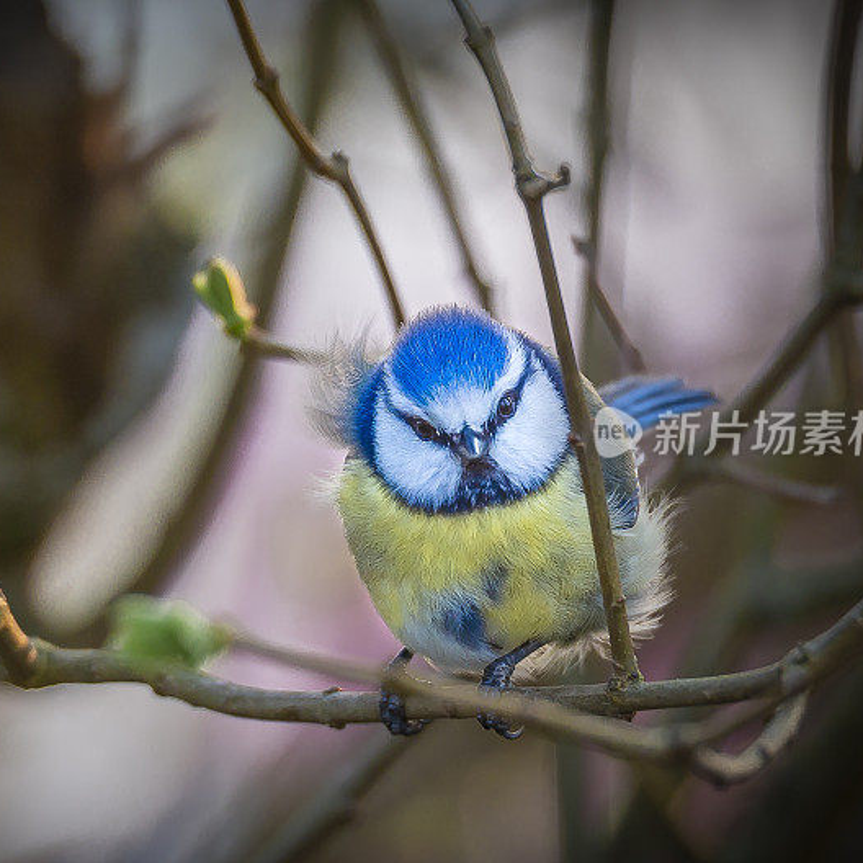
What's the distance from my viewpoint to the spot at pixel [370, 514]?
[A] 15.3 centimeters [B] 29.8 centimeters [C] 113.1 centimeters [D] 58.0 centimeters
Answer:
B
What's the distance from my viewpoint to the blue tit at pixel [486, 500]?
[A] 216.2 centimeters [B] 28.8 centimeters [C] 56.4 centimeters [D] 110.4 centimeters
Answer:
B
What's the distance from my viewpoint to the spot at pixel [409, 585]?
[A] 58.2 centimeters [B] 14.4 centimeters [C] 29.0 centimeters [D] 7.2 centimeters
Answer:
C
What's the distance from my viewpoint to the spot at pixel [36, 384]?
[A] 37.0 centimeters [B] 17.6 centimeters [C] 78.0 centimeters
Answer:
A
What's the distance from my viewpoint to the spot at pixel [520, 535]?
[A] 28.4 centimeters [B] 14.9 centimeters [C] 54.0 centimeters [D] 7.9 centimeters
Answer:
A
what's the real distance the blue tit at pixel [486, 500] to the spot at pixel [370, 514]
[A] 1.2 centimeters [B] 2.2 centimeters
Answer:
B
